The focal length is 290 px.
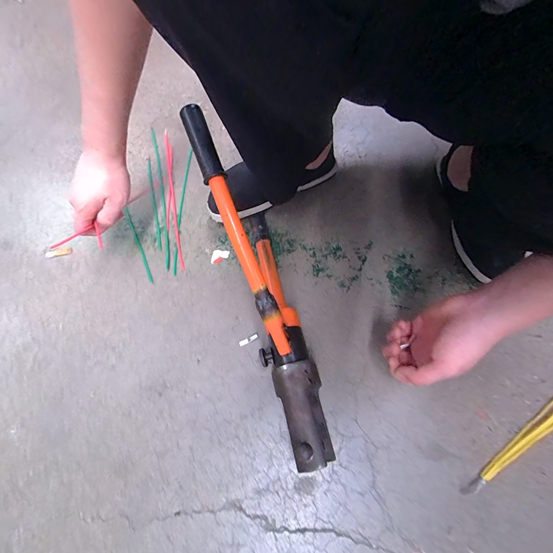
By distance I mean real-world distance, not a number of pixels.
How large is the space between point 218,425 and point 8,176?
66.4 centimetres

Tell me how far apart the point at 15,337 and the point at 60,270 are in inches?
4.88

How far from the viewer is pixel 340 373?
438 mm

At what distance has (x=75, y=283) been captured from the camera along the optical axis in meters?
0.510

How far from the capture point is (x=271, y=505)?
1.230 ft

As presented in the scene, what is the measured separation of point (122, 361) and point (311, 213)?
41.2 cm

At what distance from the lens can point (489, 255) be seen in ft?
1.356

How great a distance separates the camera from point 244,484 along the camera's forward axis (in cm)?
38.3

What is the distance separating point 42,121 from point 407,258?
0.862 m

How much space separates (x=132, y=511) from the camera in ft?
1.233

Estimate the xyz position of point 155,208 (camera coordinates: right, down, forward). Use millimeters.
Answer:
(-236, -133, 574)

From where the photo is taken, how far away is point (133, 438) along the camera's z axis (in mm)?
408

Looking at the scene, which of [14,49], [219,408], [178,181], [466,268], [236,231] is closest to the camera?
[236,231]

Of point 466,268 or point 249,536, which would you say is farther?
point 466,268

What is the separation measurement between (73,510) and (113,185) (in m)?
0.438

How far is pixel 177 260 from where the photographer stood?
524 mm

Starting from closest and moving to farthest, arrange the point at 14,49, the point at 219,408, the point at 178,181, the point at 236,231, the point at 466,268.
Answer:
the point at 236,231 → the point at 219,408 → the point at 466,268 → the point at 178,181 → the point at 14,49

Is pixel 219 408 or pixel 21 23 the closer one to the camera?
pixel 219 408

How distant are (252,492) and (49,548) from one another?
25.7 centimetres

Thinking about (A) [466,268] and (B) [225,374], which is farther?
(A) [466,268]

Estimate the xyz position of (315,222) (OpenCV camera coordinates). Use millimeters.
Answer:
(74, -103, 557)

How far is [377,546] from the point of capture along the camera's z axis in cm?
35.7

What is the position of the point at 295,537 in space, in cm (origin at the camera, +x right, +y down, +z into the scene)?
(2.4, 32.3, 36.3)
